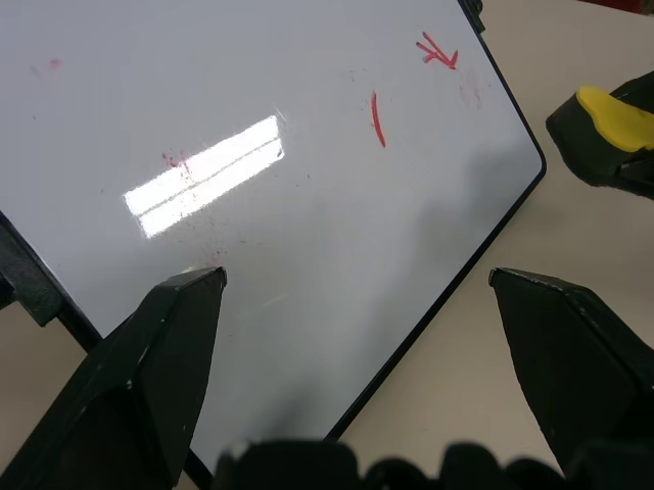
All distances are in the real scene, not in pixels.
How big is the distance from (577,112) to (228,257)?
0.461 feet

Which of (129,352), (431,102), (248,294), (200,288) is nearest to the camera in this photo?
(129,352)

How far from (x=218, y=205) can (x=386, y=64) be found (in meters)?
0.121

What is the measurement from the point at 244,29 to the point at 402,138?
0.088m

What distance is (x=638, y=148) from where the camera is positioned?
140 millimetres

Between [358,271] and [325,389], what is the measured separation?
0.163ft

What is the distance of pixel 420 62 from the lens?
0.725 ft

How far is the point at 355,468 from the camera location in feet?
0.178

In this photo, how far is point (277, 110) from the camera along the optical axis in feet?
0.537

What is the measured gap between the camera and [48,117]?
119 mm

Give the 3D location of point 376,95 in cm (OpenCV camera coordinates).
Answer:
(2.4, -7.4, 19.7)

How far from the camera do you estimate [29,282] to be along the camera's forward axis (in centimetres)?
11.0

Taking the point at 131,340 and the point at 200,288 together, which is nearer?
the point at 131,340

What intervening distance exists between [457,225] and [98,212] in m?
0.165

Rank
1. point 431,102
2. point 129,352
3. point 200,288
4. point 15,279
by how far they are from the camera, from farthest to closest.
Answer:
point 431,102, point 15,279, point 200,288, point 129,352

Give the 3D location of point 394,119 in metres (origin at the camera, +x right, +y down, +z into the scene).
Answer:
(0.033, -0.063, 0.201)

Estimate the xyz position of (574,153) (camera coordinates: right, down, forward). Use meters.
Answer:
(0.095, -0.036, 0.153)

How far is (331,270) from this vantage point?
0.165 metres

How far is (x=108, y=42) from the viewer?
0.434ft

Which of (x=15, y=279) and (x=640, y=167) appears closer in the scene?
(x=15, y=279)

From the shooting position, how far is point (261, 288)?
14.7 cm
